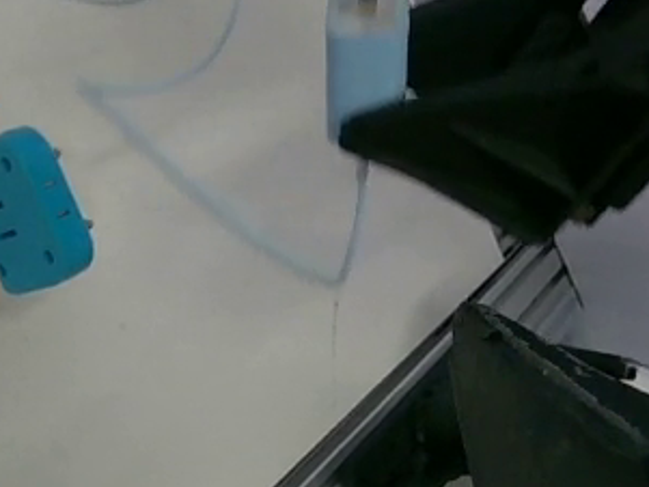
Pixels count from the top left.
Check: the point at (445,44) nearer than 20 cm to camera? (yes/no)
No.

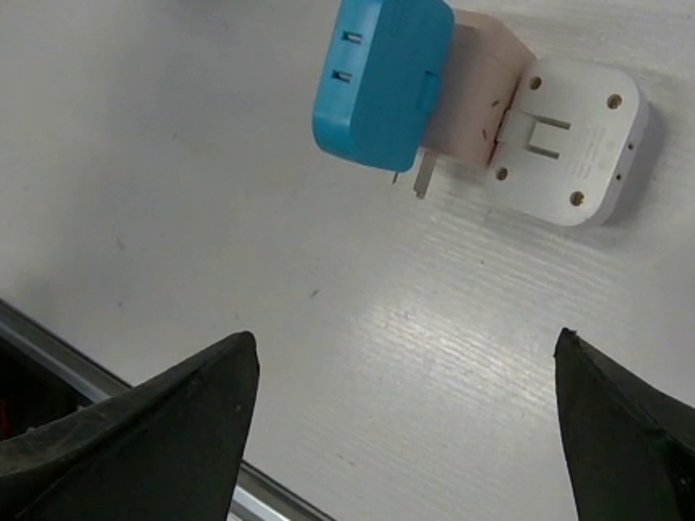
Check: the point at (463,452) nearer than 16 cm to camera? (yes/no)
No.

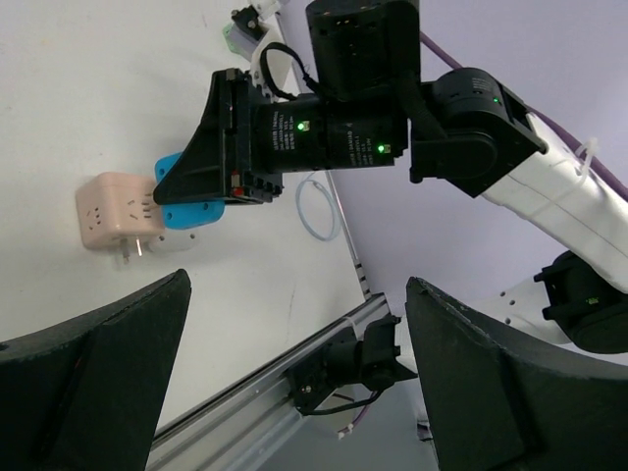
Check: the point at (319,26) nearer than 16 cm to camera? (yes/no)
No.

